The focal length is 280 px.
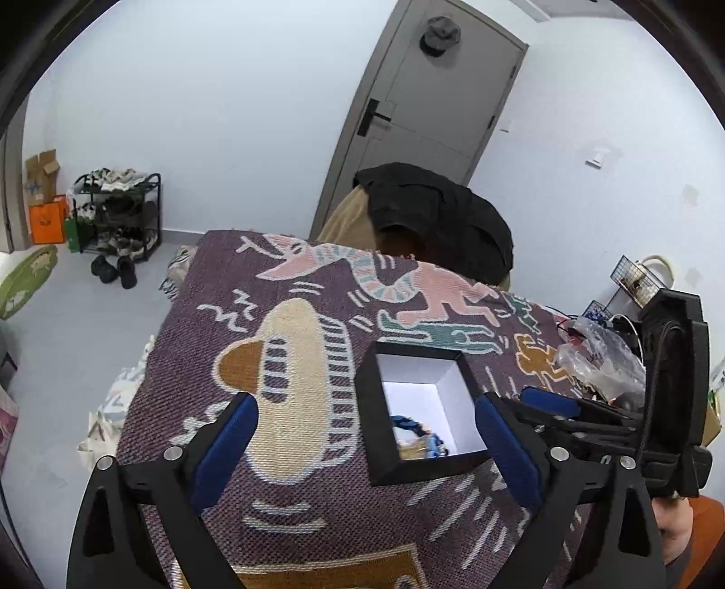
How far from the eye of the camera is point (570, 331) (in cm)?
59.7

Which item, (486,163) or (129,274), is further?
(486,163)

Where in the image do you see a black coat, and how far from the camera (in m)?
(435, 218), 0.660 m

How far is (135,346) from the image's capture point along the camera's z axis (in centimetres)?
91.8

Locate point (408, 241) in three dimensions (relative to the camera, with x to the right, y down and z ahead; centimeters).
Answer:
(10.7, -18.4, 67.5)

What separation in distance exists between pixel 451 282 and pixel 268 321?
35.0cm

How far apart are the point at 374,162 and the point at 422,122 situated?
391mm

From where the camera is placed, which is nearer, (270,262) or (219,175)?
(270,262)

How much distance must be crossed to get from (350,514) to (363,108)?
1676mm

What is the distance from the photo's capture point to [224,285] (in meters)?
0.319

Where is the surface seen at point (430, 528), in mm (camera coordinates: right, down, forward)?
(55, 180, 182)

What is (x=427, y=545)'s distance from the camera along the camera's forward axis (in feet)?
0.550

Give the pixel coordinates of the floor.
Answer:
[91,326]

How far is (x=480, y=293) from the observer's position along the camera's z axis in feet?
1.753

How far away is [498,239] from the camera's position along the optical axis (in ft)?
2.256

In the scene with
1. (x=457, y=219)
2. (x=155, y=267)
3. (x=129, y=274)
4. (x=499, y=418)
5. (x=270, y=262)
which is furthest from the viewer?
(x=155, y=267)

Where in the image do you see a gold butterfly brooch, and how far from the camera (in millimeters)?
(413, 451), 218 millimeters

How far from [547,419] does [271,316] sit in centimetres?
28.9

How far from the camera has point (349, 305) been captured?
15.02 inches

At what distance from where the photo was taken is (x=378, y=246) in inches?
25.28
